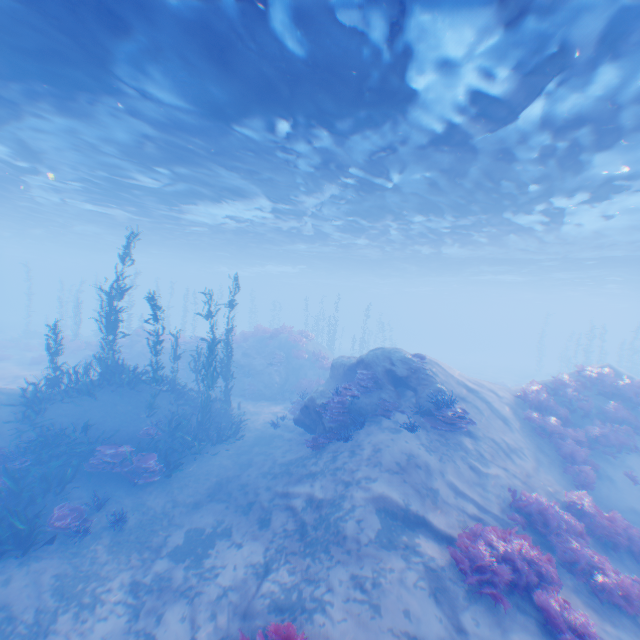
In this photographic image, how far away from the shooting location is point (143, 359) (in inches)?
925

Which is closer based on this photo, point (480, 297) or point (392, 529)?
point (392, 529)

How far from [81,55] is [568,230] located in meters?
25.7

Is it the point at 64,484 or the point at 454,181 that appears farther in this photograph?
the point at 454,181

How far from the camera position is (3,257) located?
259 ft

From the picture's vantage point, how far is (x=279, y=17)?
734 centimetres

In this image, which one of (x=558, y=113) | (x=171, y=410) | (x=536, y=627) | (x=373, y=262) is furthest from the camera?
(x=373, y=262)

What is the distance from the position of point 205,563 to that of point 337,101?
542 inches

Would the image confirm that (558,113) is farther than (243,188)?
No

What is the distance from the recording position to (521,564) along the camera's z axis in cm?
680

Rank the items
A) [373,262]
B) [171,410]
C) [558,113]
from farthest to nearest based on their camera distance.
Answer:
[373,262] → [171,410] → [558,113]

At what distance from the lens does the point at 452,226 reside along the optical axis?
2205cm

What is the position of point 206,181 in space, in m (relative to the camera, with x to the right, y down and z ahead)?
(-6.28, -7.66, 17.70)

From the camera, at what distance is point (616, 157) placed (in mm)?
11859

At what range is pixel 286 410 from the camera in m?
18.8

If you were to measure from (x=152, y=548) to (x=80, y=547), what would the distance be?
1.94 m

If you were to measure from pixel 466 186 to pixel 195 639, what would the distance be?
18.5 m

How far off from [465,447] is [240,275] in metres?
67.3

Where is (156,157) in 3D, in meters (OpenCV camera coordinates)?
(-7.78, -7.73, 15.23)

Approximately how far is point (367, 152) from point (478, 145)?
4.13 meters

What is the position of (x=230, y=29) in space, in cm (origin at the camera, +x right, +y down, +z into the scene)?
(-218, -706, 778)

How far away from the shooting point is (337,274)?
5488cm

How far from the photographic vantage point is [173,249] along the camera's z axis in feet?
141
